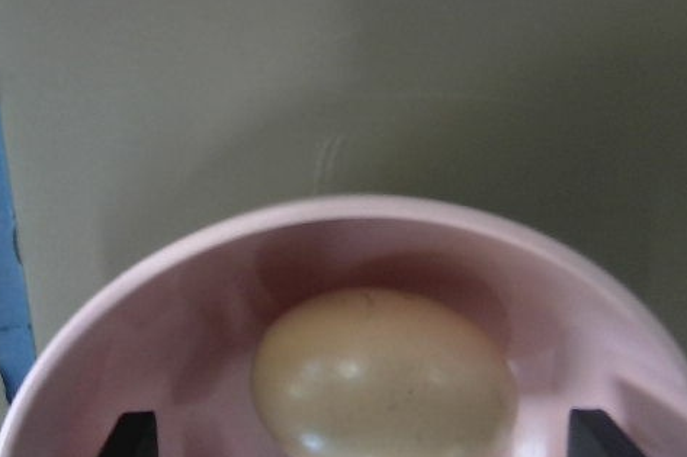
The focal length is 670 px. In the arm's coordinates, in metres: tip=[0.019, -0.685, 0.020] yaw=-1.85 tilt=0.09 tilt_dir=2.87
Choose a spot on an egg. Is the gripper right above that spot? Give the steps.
Egg: pixel (381, 389)
Where the gripper would land: (358, 426)
Error right in the image ≈ 0.003 m
Error up in the image ≈ 0.020 m
Image right, in the arm's axes = (cos(yaw), sin(yaw)) = (cos(-1.85), sin(-1.85)) = (-0.276, -0.961)
Image up, in the arm's axes = (-sin(yaw), cos(yaw)) = (0.961, -0.276)
Move = error right * image right + error up * image up = 0.003 * (-0.276, -0.961) + 0.020 * (0.961, -0.276) = (0.018, -0.008) m
Goal = tip + move = (0.019, -0.685) + (0.018, -0.008) = (0.037, -0.693) m
Length of the move = sqrt(0.018^2 + (-0.008)^2) = 0.01970 m
Lined up (within 0.02 m)? 0.01970 < 0.02, so yes
